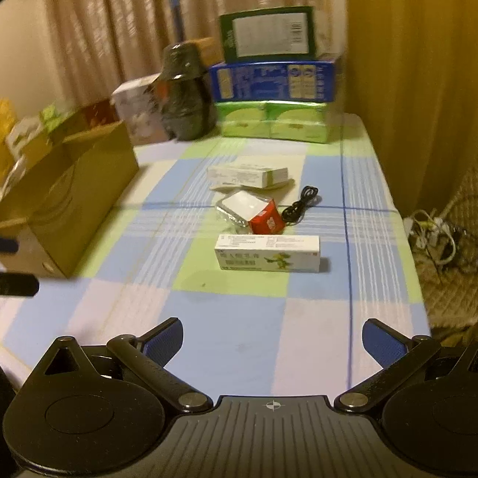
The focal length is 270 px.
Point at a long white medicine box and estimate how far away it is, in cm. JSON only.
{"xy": [268, 254], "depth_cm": 32.7}
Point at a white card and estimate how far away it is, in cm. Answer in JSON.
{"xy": [237, 206], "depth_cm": 39.0}
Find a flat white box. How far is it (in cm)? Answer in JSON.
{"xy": [248, 175], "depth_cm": 41.2}
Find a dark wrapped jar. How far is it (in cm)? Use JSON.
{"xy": [185, 92], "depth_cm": 55.0}
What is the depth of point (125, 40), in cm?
109.1
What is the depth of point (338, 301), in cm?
30.8
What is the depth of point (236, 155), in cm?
56.6
